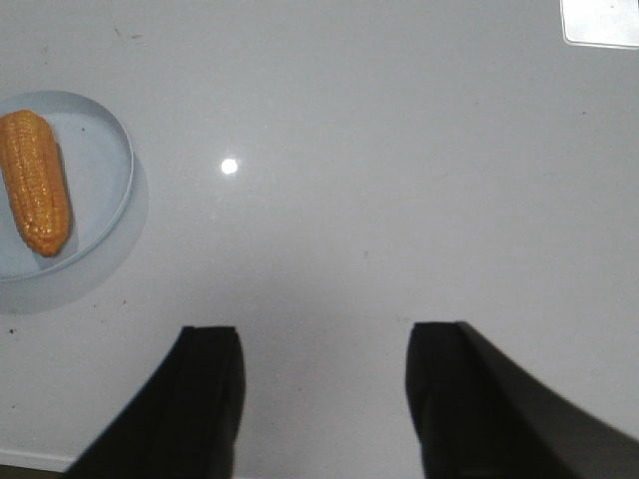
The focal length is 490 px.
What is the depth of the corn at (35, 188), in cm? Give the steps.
Physical span ≈ 13.2 cm
Opposite edges: (19, 110), (49, 256)
Span in pixels = sqrt((49 - 19)^2 + (256 - 110)^2) = 149 px
Distance from the camera = focal length * physical span / span in pixels = 490 * 13.2 / 149 = 43.4 cm
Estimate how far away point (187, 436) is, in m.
0.079
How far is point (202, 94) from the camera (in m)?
0.480
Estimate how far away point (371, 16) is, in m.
0.517
